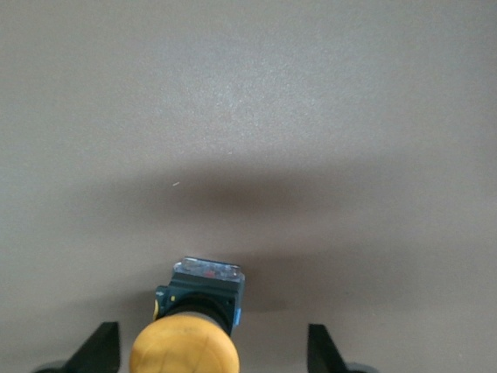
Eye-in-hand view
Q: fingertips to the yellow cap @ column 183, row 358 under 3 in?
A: yes
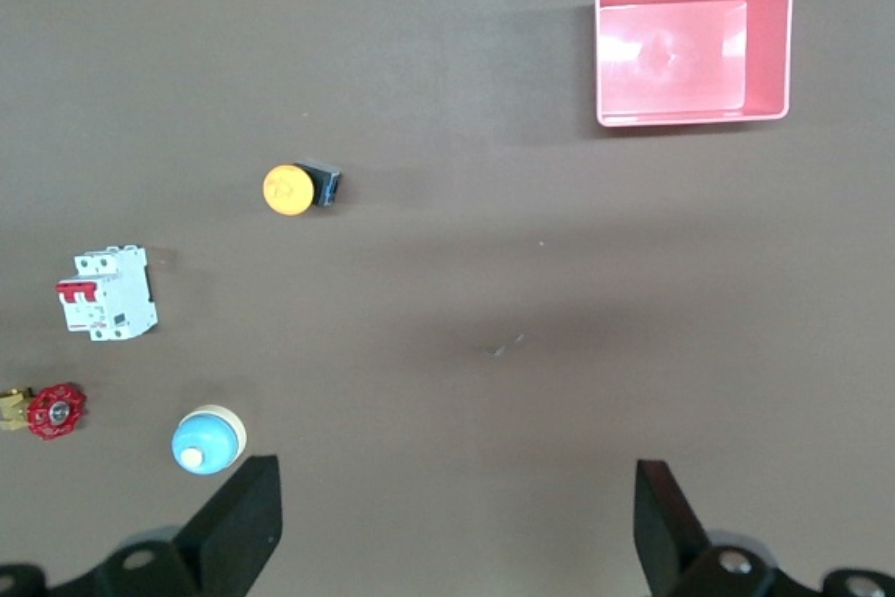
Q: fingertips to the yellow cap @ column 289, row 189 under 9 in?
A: no
